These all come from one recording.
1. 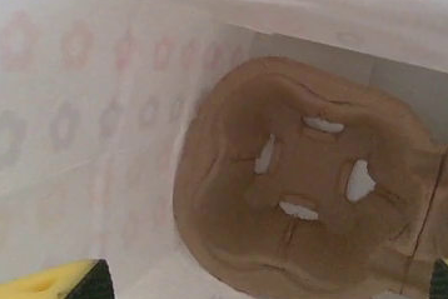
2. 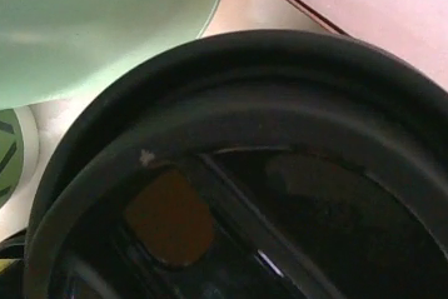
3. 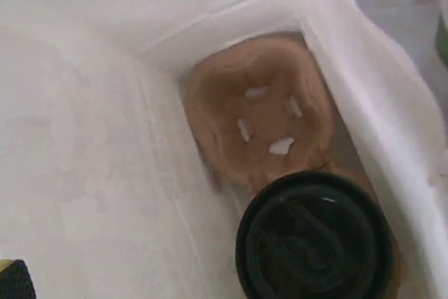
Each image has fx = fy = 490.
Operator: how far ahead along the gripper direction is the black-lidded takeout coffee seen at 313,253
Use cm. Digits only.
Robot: 13.4
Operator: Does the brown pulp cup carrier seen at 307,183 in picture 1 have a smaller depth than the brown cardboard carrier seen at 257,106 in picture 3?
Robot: yep
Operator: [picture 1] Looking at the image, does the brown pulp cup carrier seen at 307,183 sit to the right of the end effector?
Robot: yep
